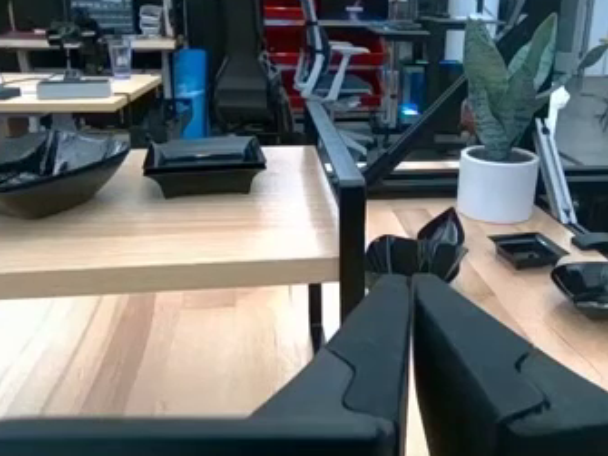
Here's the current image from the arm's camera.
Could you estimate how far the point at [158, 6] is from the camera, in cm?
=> 368.8 cm.
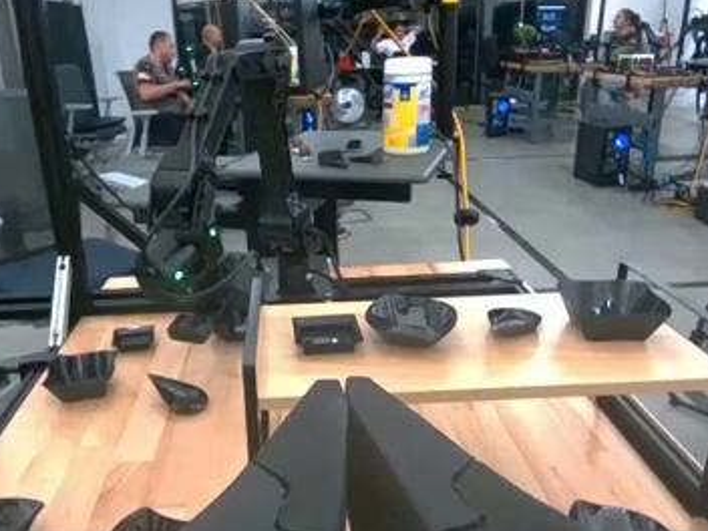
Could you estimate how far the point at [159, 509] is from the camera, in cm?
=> 60.5 cm.
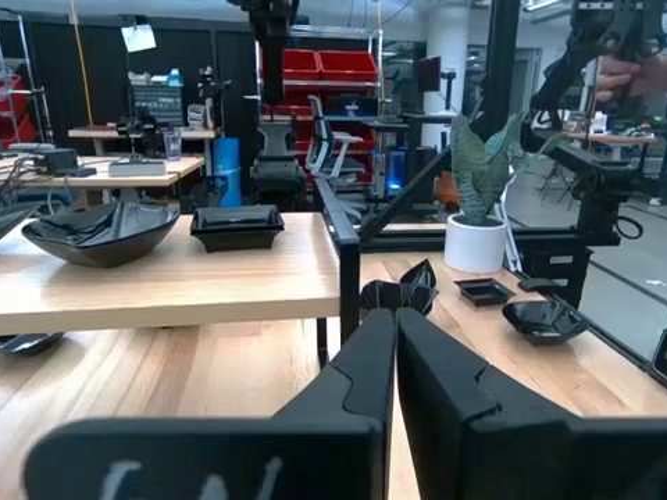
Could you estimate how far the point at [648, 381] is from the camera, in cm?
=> 42.0 cm.
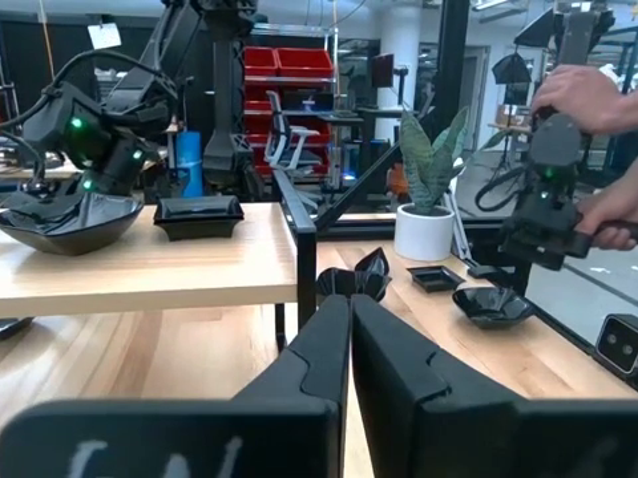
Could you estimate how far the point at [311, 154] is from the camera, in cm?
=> 409.4 cm.
